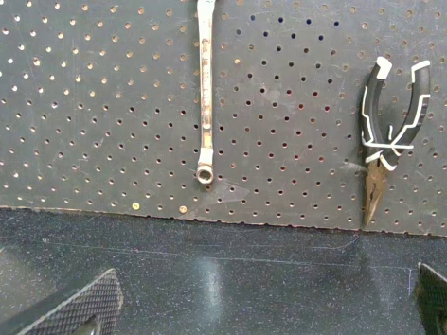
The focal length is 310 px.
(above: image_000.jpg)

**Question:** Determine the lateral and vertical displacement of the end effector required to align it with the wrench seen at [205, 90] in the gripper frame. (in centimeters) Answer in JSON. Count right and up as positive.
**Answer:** {"right_cm": -6.8, "up_cm": 1.2}

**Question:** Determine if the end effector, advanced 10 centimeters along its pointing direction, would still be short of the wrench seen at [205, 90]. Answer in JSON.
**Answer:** {"answer": true}

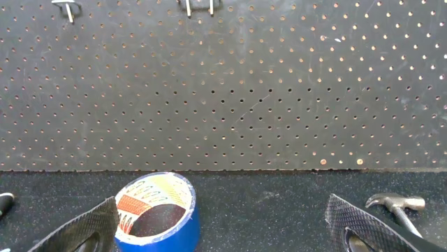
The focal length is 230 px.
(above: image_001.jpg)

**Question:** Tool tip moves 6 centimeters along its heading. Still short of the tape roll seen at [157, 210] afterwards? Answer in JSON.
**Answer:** {"answer": true}

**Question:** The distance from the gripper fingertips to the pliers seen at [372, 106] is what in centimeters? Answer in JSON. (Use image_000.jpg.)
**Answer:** {"answer_cm": 24.2}

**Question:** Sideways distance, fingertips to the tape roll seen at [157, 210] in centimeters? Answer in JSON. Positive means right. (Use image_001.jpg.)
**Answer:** {"right_cm": -8.2}

